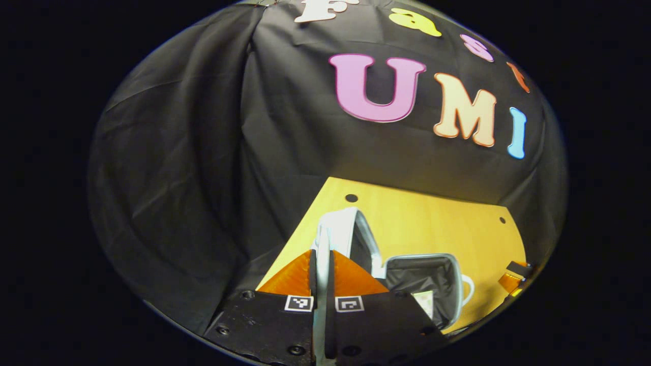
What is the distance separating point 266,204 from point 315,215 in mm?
414

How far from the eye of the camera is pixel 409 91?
40.8 cm

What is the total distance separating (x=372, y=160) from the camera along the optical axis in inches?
25.42

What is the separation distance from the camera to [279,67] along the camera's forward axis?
457 mm

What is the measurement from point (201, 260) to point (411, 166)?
3.310ft

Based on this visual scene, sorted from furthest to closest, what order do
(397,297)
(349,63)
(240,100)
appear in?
(240,100) > (349,63) > (397,297)

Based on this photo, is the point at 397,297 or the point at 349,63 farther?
the point at 349,63

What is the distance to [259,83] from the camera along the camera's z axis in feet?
1.685

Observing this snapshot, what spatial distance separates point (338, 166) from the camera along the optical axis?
28.07 inches

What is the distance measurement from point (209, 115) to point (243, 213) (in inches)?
21.95

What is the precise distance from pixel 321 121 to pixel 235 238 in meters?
0.736

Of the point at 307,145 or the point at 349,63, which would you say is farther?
the point at 307,145

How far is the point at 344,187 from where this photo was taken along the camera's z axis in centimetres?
72.2

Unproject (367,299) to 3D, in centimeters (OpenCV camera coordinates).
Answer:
(2.2, 6.7, 6.3)

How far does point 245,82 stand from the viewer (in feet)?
1.644

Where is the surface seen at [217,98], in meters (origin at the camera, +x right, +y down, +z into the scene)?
(-0.433, -0.402, 0.461)

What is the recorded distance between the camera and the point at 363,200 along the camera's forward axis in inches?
25.19

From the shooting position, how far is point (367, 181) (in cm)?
72.6

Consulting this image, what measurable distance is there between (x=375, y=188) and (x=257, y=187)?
23.11 inches

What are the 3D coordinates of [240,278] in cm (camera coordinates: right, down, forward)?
(-46.4, 58.1, 66.6)

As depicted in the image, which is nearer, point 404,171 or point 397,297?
point 397,297

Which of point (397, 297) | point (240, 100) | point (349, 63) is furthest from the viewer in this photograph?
point (240, 100)

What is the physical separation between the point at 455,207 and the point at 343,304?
2.530 feet
